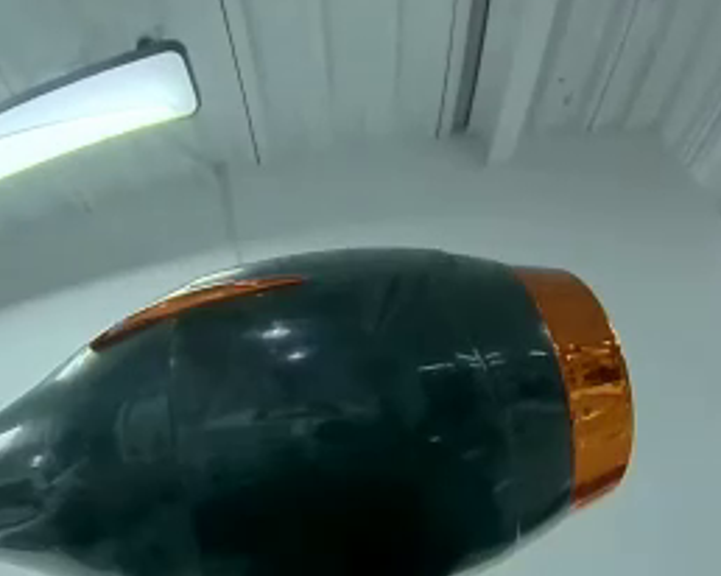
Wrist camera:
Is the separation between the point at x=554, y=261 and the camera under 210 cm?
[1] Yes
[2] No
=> 1
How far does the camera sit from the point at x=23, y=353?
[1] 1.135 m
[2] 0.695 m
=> 1
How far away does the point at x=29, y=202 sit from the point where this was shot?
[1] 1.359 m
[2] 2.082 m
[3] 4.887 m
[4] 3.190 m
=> 1
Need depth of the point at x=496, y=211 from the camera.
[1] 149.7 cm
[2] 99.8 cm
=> 1
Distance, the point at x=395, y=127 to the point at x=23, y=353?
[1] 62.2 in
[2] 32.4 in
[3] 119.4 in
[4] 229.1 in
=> 1
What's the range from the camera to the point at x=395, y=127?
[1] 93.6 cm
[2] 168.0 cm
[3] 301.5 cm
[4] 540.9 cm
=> 2
